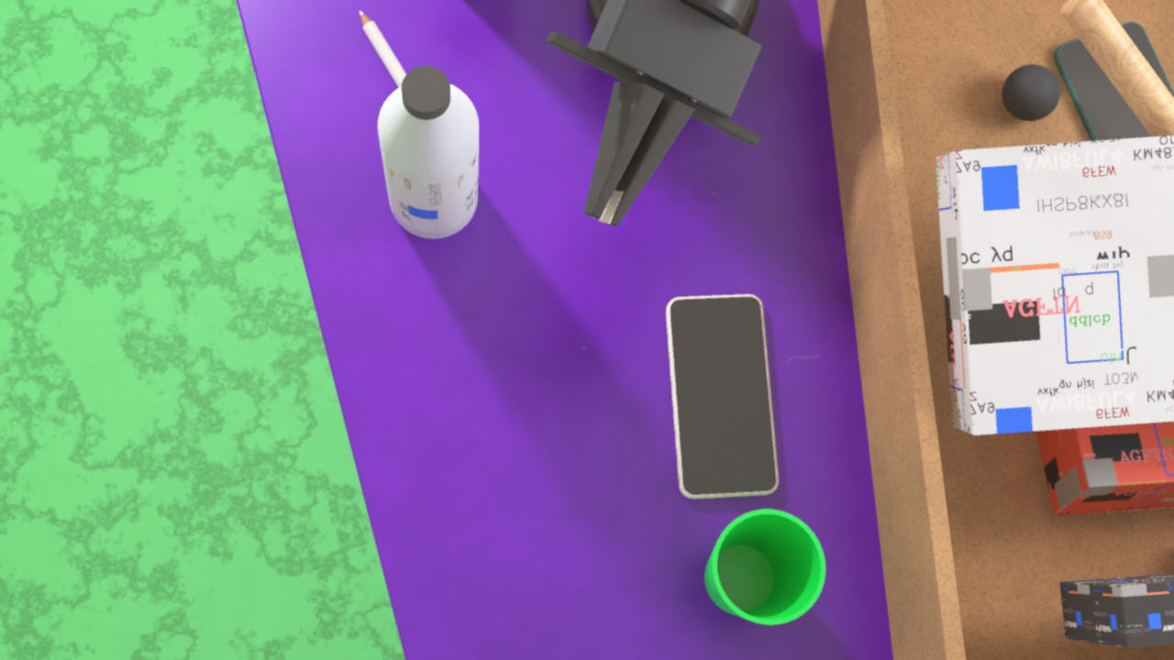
distance from camera to the spot at (646, 151)? 78.0 centimeters.
Estimate the camera's range to the spot at (913, 394). 97.8 centimeters.
The spot at (934, 368) and the ball located at (1031, 93): distance? 21.9 centimeters.
is the cup located at (766, 567) closer than 200 centimeters to the camera
(Y/N) Y.
Estimate the camera's range to the bottle located at (430, 154). 94.9 centimeters.
How far back from the lens is the phone located at (721, 397)? 108.0 centimeters.
what's the real distance the cup located at (766, 567) to the spot at (646, 151) 39.2 centimeters.
Depth to the spot at (929, 251), please. 112.4 centimeters.
